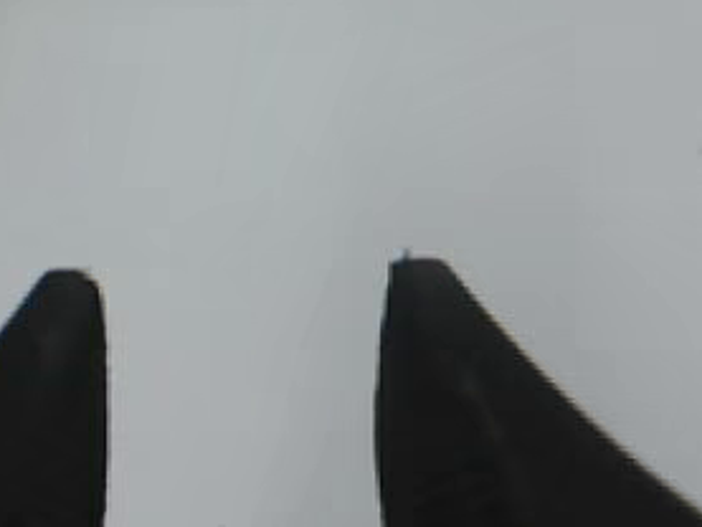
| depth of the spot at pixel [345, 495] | 334 millimetres |
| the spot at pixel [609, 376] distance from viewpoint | 353 millimetres |
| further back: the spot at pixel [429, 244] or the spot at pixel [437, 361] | The spot at pixel [429, 244] |
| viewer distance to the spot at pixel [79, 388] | 101 millimetres |
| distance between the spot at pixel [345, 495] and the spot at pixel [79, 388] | 238 millimetres |
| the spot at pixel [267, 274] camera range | 359 millimetres |
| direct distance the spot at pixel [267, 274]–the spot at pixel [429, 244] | 48 millimetres |
